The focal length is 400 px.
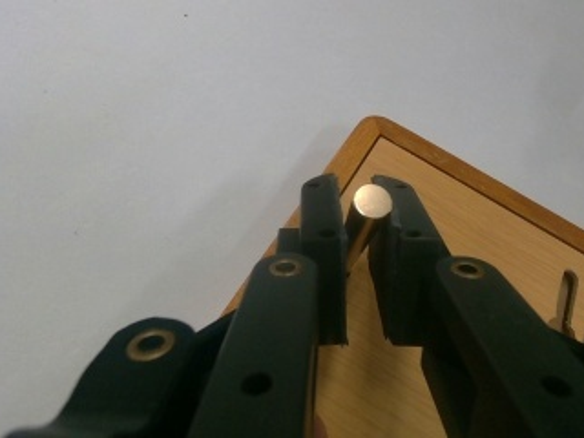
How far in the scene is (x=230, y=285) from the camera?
130mm

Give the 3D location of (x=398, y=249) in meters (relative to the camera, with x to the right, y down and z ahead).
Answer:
(0.021, 0.006, 0.078)

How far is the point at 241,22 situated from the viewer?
7.61 inches

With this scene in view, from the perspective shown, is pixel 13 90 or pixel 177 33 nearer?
pixel 13 90

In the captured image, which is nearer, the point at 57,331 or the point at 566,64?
the point at 57,331

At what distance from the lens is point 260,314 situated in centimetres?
6.3

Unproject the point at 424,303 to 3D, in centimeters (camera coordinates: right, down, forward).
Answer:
(2.7, 1.7, 7.7)

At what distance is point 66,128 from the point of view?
0.15m

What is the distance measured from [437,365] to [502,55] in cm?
22.2

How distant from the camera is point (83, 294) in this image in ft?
0.40

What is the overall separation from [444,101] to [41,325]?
18.9 centimetres

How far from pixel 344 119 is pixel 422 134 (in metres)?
0.04

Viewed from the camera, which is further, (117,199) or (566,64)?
(566,64)

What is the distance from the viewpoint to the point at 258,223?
0.467 feet

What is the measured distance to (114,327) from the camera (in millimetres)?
118

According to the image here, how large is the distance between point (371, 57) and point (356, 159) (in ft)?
0.32

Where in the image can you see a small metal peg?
(369, 214)

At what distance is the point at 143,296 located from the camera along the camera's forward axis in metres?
0.12
